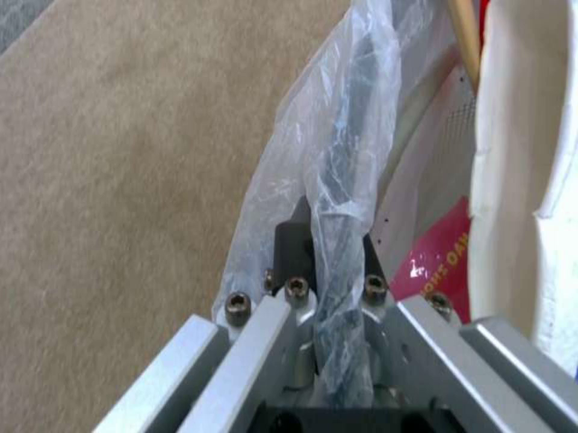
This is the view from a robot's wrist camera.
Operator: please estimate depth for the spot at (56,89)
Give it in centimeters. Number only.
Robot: 42
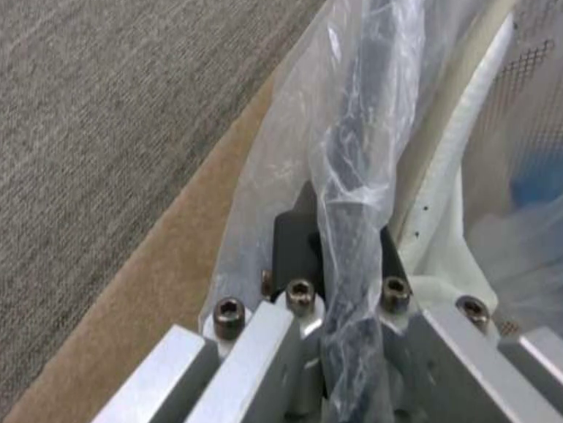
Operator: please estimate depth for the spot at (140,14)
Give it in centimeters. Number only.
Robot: 51
